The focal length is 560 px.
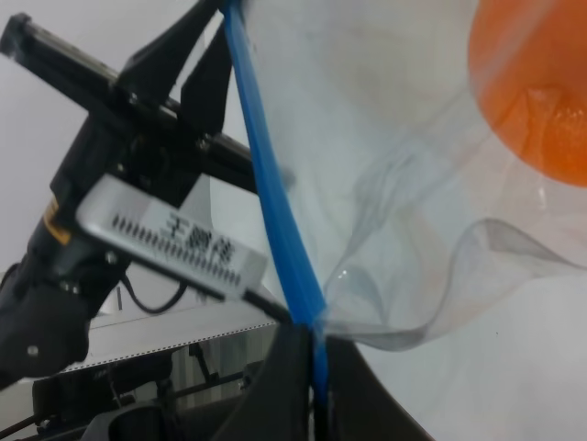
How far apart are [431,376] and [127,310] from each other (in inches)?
43.91

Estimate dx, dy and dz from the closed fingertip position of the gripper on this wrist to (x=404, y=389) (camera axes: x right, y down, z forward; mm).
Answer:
(76, 97, 303)

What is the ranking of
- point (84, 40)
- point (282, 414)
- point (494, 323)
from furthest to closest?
point (84, 40), point (494, 323), point (282, 414)

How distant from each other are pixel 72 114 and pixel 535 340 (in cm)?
68.3

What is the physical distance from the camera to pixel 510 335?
1.019 ft

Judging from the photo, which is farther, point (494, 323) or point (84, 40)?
point (84, 40)

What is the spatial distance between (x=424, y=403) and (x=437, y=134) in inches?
7.55

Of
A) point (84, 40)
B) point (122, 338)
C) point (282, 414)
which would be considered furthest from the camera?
point (122, 338)

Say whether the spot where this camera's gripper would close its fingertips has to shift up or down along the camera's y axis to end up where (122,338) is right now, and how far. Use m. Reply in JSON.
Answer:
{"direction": "down", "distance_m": 0.258}

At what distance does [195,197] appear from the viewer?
2.943 ft

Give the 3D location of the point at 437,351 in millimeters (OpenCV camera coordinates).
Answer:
(92, 87, 373)

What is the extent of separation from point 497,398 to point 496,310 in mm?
54

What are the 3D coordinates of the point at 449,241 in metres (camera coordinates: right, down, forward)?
(0.094, 0.013, 0.349)

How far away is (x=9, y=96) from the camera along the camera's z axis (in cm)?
73.6

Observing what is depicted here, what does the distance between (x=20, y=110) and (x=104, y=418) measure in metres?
0.425

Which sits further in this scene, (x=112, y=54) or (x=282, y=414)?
(x=112, y=54)

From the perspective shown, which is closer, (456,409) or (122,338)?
(456,409)

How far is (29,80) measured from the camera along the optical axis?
73.8 centimetres

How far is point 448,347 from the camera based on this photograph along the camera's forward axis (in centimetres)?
36.1

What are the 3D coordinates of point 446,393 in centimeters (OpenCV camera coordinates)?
(9.8, 11.5, 37.5)

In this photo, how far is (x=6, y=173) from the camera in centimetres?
77.3

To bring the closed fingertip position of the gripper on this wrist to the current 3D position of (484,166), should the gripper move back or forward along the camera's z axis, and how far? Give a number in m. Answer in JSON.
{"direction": "forward", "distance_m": 0.197}

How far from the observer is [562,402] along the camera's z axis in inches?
11.19

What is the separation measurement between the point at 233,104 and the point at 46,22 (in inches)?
10.31

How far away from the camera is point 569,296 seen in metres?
0.272

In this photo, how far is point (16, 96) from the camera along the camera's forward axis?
739 mm

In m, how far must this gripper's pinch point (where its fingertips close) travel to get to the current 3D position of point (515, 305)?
0.214
